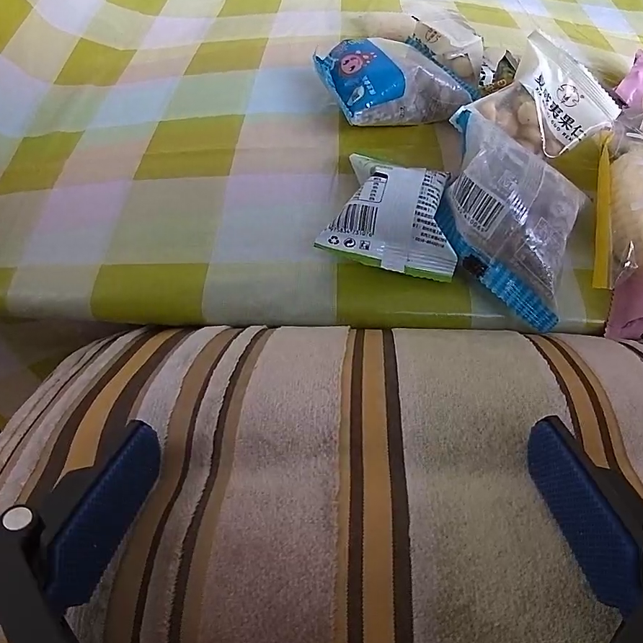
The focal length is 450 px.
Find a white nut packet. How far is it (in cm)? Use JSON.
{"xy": [388, 225], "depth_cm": 17.7}
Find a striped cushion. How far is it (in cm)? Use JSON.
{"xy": [344, 567], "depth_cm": 8.4}
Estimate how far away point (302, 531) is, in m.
0.092
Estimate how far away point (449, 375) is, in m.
0.131
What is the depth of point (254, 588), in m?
0.080
